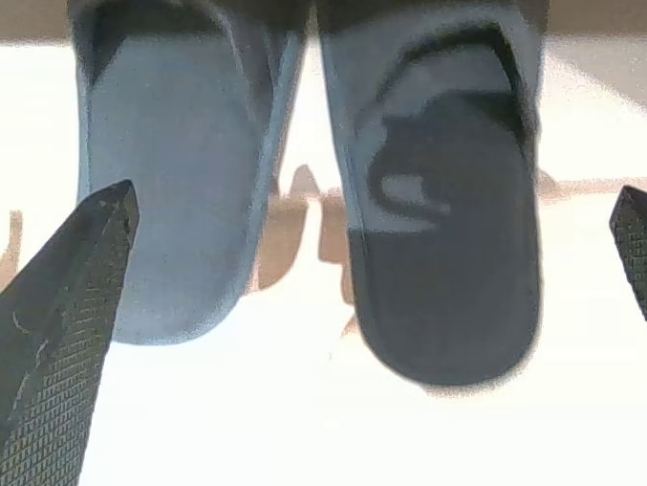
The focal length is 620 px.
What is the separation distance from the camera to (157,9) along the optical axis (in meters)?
0.272

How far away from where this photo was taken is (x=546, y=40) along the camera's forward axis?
28.2 cm

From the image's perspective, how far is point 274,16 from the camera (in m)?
0.269

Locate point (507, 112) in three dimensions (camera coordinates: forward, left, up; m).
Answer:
(0.255, -0.077, 0.055)

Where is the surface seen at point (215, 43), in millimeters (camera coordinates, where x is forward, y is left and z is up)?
(274, 49, 89)

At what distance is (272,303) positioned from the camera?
35.0 cm

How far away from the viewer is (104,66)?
0.890 feet

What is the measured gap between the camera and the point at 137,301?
0.816 ft

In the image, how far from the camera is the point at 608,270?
364 millimetres

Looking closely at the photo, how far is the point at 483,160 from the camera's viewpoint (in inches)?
9.88

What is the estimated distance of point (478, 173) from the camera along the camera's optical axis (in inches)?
9.84

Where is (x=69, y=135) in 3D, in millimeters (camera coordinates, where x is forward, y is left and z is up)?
(271, 112, 48)
